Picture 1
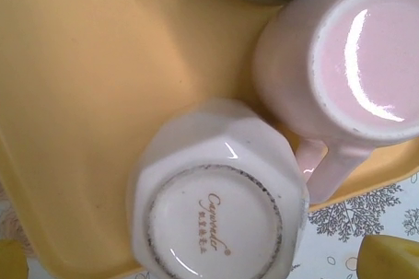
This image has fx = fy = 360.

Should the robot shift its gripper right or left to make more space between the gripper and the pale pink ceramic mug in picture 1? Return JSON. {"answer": "left"}
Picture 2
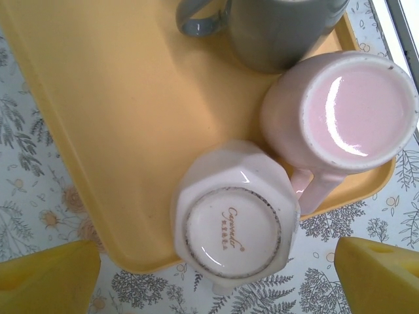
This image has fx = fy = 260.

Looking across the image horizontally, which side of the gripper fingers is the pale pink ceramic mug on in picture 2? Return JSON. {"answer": "right"}
